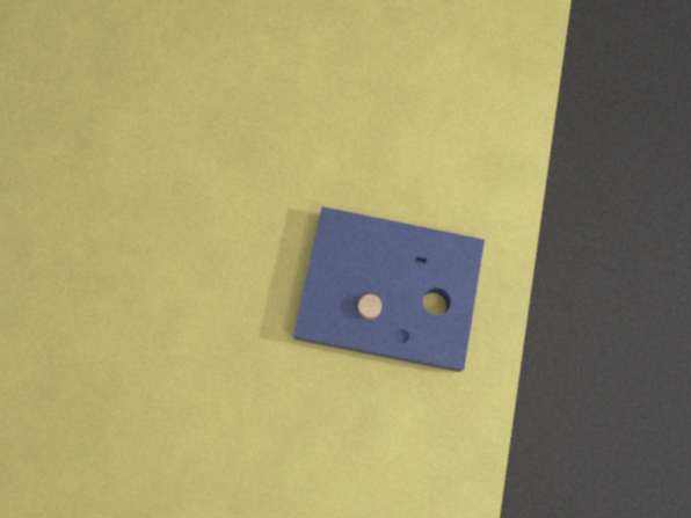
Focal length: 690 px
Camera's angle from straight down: 14°
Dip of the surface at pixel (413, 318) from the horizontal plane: 0°
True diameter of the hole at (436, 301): 0.03 m
